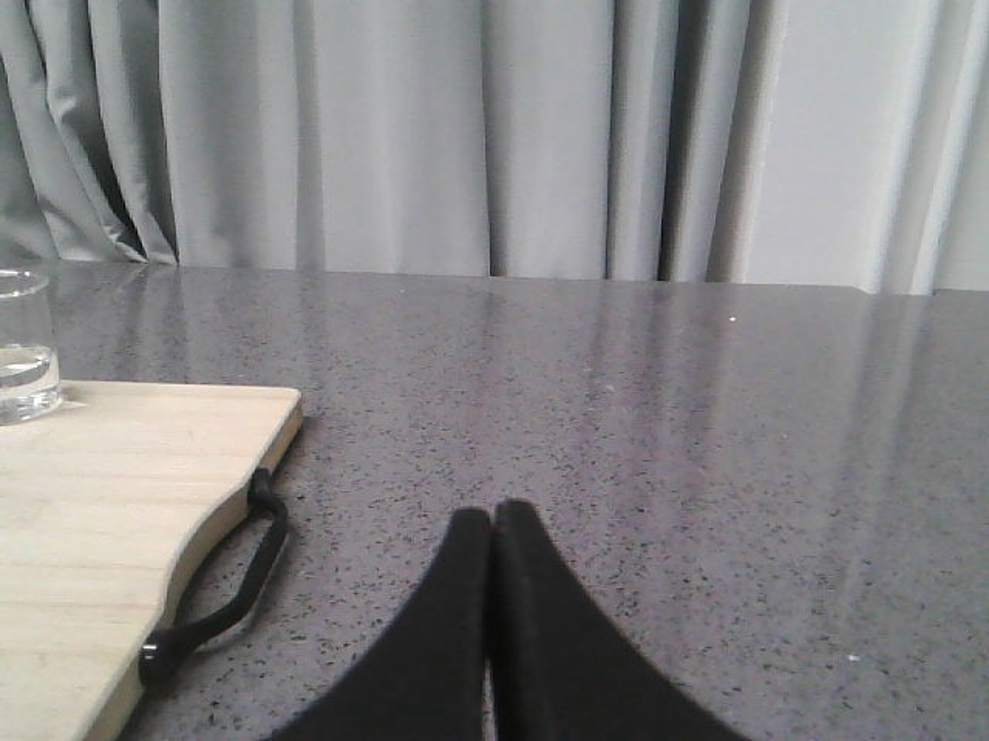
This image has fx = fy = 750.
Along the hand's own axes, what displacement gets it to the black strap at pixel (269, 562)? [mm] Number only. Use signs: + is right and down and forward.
[-82, +96, +133]
